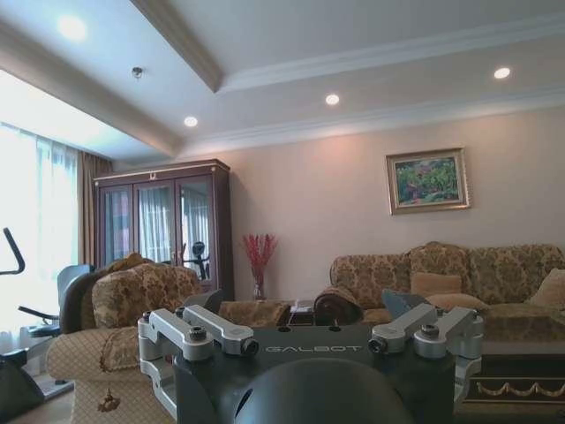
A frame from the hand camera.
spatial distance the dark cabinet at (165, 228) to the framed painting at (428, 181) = 9 feet
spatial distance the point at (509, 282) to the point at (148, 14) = 11 feet
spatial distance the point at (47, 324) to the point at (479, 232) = 13 feet
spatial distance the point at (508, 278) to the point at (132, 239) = 12 feet
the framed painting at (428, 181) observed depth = 12 feet
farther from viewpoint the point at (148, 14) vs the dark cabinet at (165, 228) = The dark cabinet at (165, 228)
